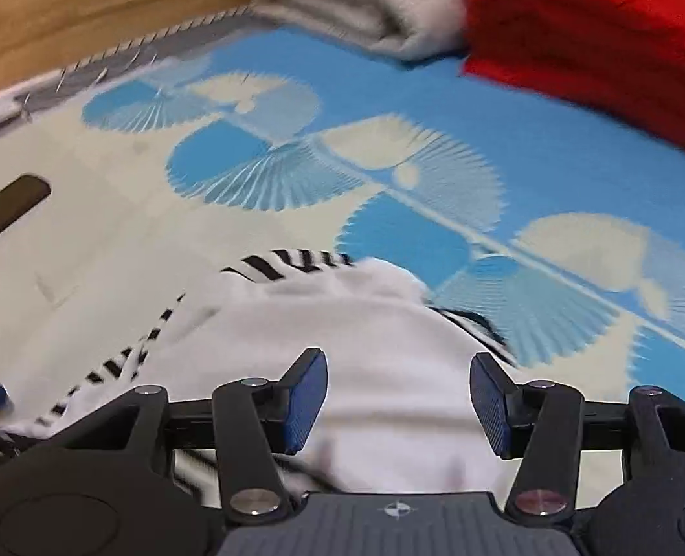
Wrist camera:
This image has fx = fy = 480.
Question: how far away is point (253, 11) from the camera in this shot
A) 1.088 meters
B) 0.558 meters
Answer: A

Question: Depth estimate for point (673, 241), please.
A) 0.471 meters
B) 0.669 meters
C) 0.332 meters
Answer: A

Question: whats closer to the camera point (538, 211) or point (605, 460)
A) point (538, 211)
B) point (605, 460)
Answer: B

